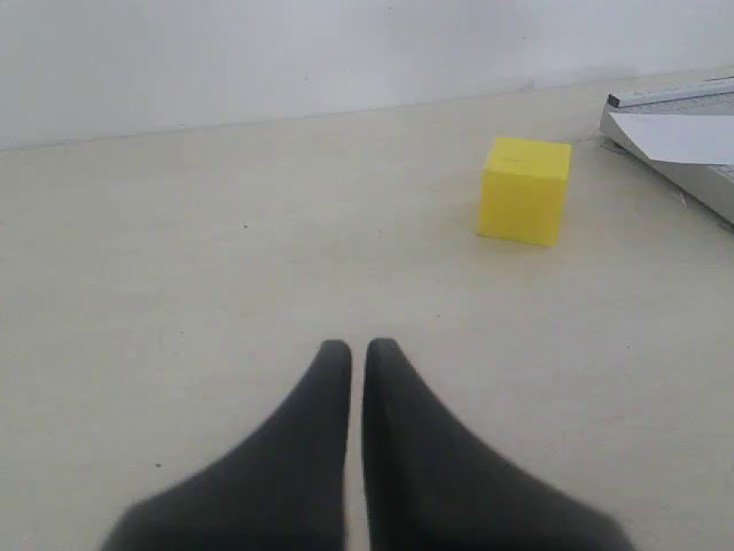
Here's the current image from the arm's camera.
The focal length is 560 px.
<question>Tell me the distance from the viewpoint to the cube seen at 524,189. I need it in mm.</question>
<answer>412 mm</answer>
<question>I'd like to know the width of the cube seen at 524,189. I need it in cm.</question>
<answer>6.0 cm</answer>
